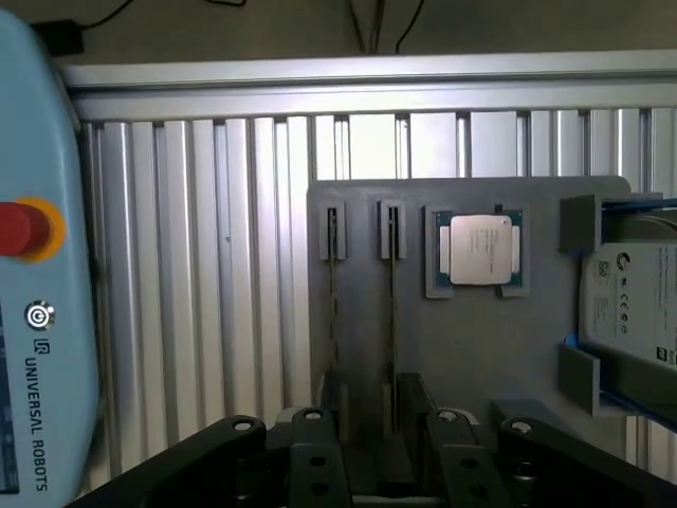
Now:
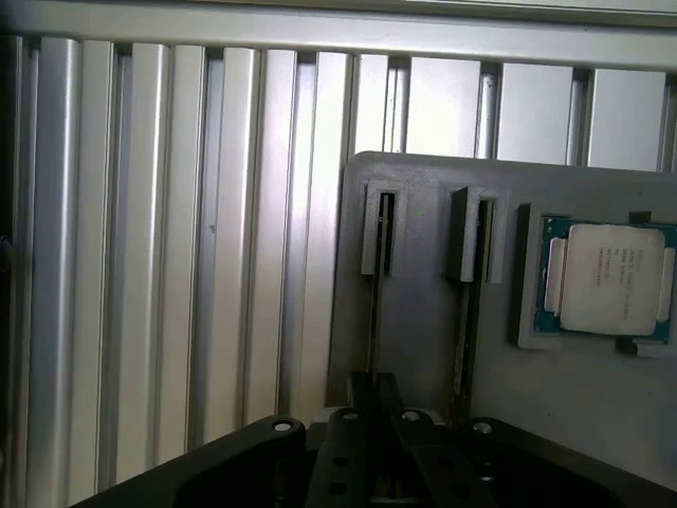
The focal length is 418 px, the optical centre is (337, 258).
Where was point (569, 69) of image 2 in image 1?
[453, 114]
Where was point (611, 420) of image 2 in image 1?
[496, 341]
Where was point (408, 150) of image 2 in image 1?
[352, 175]
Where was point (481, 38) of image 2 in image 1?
[393, 99]
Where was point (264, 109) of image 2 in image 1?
[255, 157]
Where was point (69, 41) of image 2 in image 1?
[122, 124]
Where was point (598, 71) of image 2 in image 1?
[472, 113]
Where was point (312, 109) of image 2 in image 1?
[286, 154]
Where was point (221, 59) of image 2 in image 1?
[224, 127]
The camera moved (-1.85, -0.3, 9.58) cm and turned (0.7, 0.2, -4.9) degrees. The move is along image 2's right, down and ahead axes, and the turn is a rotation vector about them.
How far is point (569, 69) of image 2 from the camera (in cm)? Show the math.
Same point in image 1: (453, 114)
Lens distortion: small
With the camera's turn undone = (453, 114) rotated by (-0.7, -0.2, 4.9) degrees = (463, 130)
Disparity in x = 463 - 569 = -106 px
Pixels from centre = 463 - 337 = 126 px
Depth = (focal length × move right - pixels from centre × move ahead) / disparity = (418 × (-1.85) - 126 × 9.58) / (-106) = (-773.3 - 1207.08) / (-106) = -1980.38 / (-106) = 18.7 cm
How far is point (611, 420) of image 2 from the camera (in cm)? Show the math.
Same point in image 1: (496, 341)
Lens distortion: small
With the camera's turn undone = (496, 341) rotated by (-0.7, -0.2, 4.9) degrees = (487, 359)
Disparity in x = 487 - 611 = -124 px
Pixels from centre = 487 - 337 = 150 px
Depth = (focal length × move right - pixels from centre × move ahead) / disparity = (418 × (-1.85) - 150 × 9.58) / (-124) = (-773.3 - 1437) / (-124) = -2210.3 / (-124) = 17.8 cm
